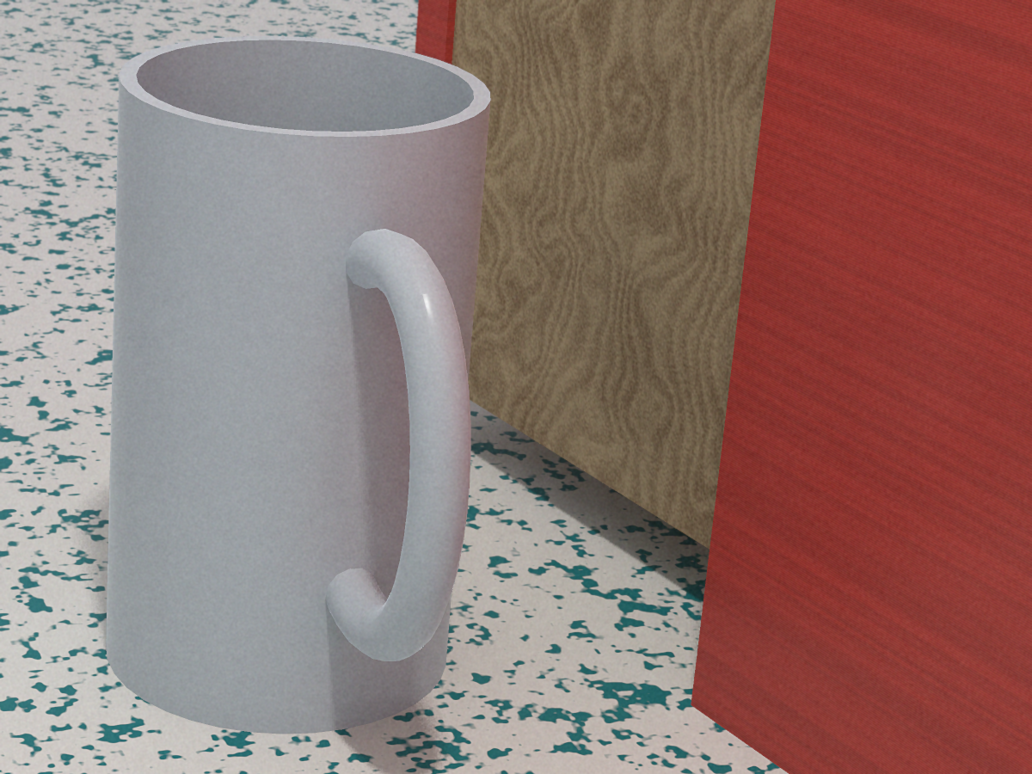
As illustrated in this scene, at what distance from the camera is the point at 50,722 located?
1.509 feet

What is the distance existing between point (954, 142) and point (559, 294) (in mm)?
153

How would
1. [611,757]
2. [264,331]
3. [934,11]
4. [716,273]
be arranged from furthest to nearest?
[716,273] > [611,757] > [264,331] > [934,11]

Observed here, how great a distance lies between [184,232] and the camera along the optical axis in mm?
432

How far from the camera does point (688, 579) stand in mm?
537

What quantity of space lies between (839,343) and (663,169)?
0.09m

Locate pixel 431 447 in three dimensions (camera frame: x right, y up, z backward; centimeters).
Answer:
(-1.4, -1.0, -41.0)

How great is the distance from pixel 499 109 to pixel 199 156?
0.14 metres

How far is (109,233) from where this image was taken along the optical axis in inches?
28.12

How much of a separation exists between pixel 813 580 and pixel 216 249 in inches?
4.74

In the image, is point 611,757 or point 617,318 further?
point 617,318

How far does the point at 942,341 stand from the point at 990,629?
48 millimetres

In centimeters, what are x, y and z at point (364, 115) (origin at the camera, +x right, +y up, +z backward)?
(-2.9, 5.2, -48.3)

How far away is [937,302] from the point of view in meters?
0.41

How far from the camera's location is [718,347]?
1.648 ft

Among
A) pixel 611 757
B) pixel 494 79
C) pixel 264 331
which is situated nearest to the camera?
pixel 264 331

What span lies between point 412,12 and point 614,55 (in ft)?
1.58

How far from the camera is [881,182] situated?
0.42 meters

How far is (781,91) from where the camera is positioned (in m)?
0.44

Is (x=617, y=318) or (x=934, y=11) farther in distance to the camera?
(x=617, y=318)

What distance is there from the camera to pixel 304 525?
448 mm

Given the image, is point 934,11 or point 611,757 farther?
point 611,757

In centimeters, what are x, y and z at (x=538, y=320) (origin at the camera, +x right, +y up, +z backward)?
(0.5, 1.5, -55.2)
